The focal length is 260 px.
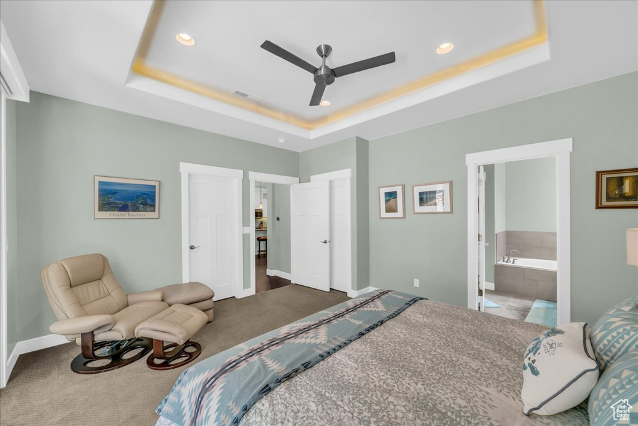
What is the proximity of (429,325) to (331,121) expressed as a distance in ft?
11.0

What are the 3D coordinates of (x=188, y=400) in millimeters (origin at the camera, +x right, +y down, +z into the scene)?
(-632, 906, 1273)

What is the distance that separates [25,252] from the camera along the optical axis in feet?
8.82

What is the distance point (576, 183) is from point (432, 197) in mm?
1496

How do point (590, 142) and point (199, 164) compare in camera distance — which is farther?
point (199, 164)

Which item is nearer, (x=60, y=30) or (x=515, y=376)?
(x=515, y=376)

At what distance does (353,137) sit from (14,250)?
14.1 ft

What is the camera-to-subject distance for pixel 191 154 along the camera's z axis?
3.89 meters

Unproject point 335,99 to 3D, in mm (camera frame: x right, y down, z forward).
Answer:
(221, -1524, 3525)

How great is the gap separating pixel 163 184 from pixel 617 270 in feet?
17.1

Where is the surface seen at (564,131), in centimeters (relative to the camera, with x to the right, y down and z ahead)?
(263, -88, 282)

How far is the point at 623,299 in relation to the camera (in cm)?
252

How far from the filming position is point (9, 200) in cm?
239

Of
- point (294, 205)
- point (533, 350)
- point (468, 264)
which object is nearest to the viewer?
point (533, 350)

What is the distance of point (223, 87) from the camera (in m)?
3.19

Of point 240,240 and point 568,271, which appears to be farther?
point 240,240

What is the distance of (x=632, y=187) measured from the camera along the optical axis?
2.46m

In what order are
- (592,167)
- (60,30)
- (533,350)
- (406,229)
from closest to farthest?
(533,350)
(60,30)
(592,167)
(406,229)

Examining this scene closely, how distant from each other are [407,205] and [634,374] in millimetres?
3365

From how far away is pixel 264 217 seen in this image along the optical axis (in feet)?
32.4

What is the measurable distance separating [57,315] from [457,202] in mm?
4533

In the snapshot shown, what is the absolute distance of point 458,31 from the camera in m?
2.24

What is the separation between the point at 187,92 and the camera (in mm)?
3086
